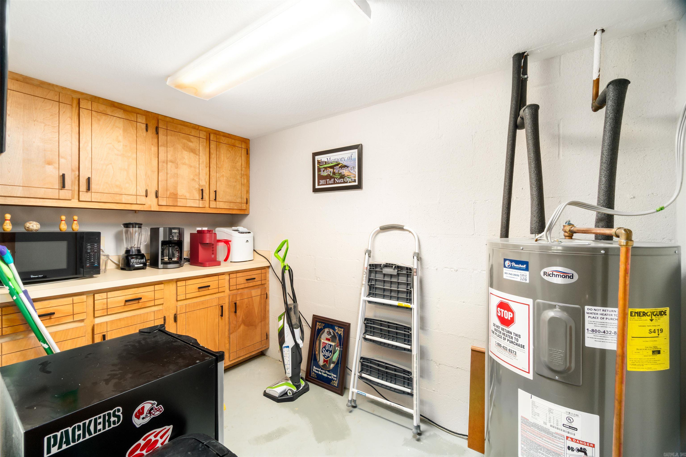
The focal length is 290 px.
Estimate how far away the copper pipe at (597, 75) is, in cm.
131.4
